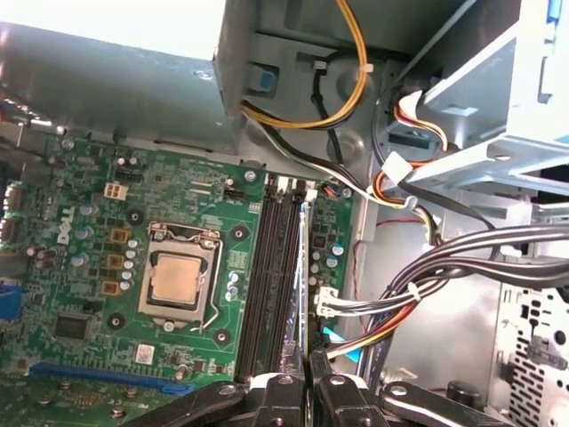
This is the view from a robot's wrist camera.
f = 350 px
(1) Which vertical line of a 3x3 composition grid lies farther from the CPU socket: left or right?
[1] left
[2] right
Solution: [2] right
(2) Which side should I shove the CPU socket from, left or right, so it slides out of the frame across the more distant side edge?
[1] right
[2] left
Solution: [2] left
